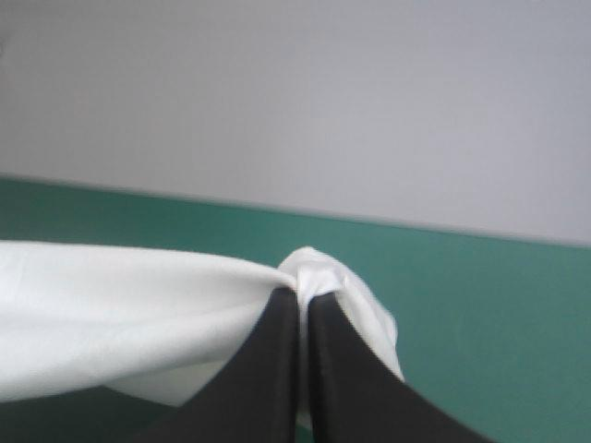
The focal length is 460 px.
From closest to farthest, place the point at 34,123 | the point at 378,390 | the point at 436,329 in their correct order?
the point at 378,390 → the point at 436,329 → the point at 34,123

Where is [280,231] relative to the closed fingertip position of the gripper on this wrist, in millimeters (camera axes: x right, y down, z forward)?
(-18, 4, 404)

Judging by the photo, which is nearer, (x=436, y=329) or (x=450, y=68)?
(x=436, y=329)

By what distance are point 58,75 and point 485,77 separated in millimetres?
650

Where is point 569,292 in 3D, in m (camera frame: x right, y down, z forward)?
(0.285, 0.096, 0.479)

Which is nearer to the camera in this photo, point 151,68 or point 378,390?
point 378,390

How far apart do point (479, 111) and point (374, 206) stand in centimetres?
24.6

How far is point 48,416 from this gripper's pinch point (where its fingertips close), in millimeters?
380

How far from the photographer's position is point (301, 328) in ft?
0.357

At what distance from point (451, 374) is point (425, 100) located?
1.312 feet

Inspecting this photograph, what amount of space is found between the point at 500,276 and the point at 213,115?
419 millimetres

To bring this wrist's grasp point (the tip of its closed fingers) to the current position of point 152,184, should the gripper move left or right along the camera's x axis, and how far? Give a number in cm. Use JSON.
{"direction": "left", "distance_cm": 17.7}

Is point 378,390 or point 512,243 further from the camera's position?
point 512,243

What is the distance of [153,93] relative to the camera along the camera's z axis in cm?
67.2

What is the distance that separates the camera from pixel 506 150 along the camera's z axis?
2.007ft

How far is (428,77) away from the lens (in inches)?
28.00

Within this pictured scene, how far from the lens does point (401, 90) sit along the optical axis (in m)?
0.688

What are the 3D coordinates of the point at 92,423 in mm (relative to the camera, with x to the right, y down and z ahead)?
(-172, 191, 394)

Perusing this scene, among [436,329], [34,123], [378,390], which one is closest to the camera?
[378,390]

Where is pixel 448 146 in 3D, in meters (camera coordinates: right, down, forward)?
(0.207, -0.072, 0.616)

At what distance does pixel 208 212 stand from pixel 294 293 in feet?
1.445

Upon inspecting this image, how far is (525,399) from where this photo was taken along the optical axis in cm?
41.4

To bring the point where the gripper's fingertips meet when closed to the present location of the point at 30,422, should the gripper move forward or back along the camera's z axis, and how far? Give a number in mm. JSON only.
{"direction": "forward", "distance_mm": 271}

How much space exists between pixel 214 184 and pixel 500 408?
38.2 cm

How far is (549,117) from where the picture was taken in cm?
65.7

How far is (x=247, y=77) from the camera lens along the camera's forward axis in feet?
2.298

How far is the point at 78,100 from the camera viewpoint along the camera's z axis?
2.158ft
